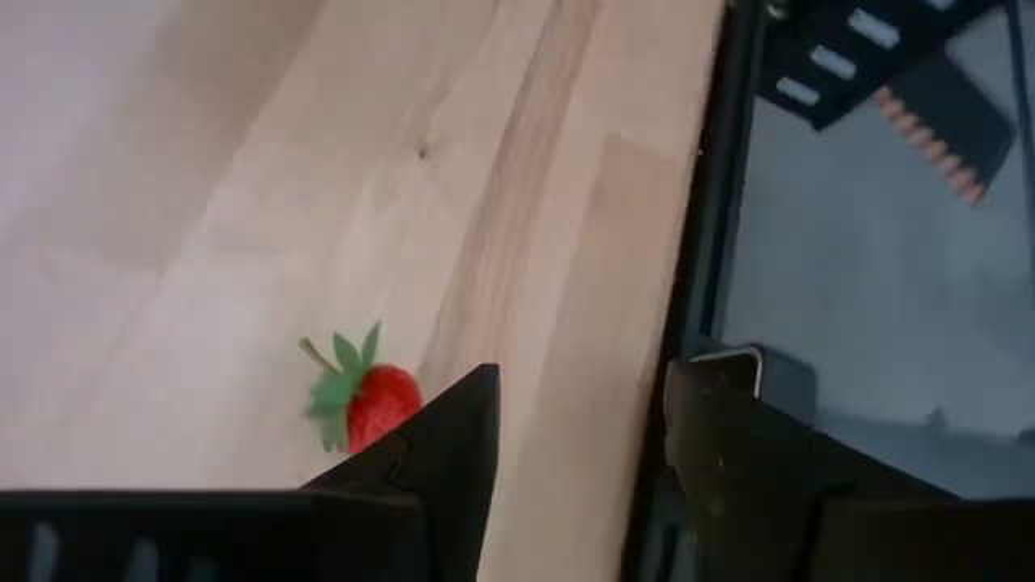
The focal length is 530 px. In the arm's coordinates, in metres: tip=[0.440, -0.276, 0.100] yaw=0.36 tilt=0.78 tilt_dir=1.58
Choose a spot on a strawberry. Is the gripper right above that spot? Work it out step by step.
Strawberry: pixel (372, 403)
Where the gripper would land: (470, 436)
Offset right in the image ≈ -0.037 m
Offset up in the image ≈ 0.006 m
Image right, in the arm's axes = (cos(yaw), sin(yaw)) = (cos(0.36), sin(0.36)) = (0.936, 0.352)
Image up, in the arm's axes = (-sin(yaw), cos(yaw)) = (-0.352, 0.936)
Move = offset right × image right + offset up × image up = -0.037 × (0.936, 0.352) + 0.006 × (-0.352, 0.936) = (-0.037, -0.007) m
Goal = tip + move = (0.440, -0.276) + (-0.037, -0.007) = (0.403, -0.283) m
Length of the move = √((-0.037)² + (-0.007)²) = 0.038 m
Lined up (within 0.02 m)? 0.038 ≥ 0.02, so no
